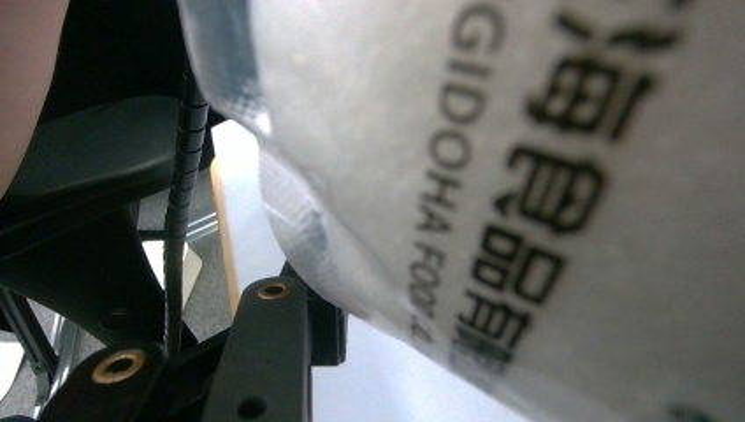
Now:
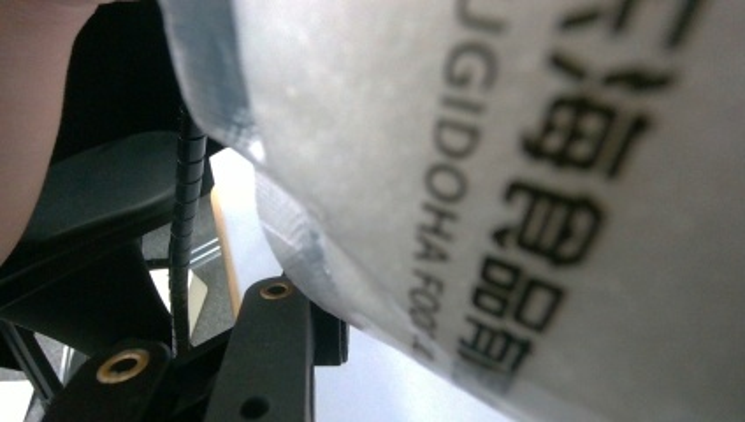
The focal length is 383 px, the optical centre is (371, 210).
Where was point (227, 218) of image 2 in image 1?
[226, 192]
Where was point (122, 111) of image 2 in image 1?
[120, 70]
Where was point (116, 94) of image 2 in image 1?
[115, 51]
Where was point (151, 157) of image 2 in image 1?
[149, 120]
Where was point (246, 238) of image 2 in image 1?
[245, 213]
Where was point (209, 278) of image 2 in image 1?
[205, 253]
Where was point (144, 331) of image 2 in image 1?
[136, 302]
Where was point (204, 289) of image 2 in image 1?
[199, 263]
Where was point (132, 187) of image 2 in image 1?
[126, 150]
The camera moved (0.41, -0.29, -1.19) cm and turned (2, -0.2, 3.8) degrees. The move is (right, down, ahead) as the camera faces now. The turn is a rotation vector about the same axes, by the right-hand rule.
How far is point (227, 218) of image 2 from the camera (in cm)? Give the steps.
Same point in image 1: (226, 192)
Lens distortion: small
Without the rotation = (226, 192) rotated by (-2, 0.2, -3.8) degrees = (227, 215)
Disparity in y = 215 - 218 = -3 px, too small to triangulate
Depth by eye ~ 31.8 cm
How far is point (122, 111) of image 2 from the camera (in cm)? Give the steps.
Same point in image 1: (120, 70)
Lens distortion: small
Without the rotation = (120, 70) rotated by (-2, 0.2, -3.8) degrees = (117, 102)
Disparity in y = 102 - 111 = -9 px, too small to triangulate
Depth by eye ~ 27.0 cm
